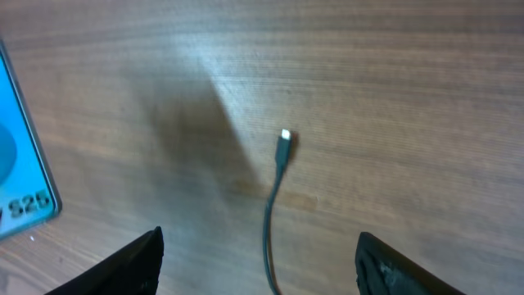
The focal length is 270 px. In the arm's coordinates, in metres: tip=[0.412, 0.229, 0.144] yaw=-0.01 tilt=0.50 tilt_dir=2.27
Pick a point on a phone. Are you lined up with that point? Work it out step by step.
Phone: at (29, 197)
Going straight down, the gripper lands at: (316, 176)
Offset right in the image ≈ -0.138 m
Offset up in the image ≈ 0.002 m
Image right, in the arm's axes = (cos(yaw), sin(yaw)) = (cos(-0.01), sin(-0.01)) = (1.000, -0.010)
Image up, in the arm's axes = (-sin(yaw), cos(yaw)) = (0.010, 1.000)
Move = offset right * image right + offset up * image up = -0.138 * (1.000, -0.010) + 0.002 * (0.010, 1.000) = (-0.138, 0.003) m
New position = tip + move = (0.412, 0.229) + (-0.138, 0.003) = (0.274, 0.232) m
Distance to move = sqrt((-0.138)^2 + 0.003^2) = 0.138 m
Lined up (within 0.02 m)? 0.138 >= 0.02, so no
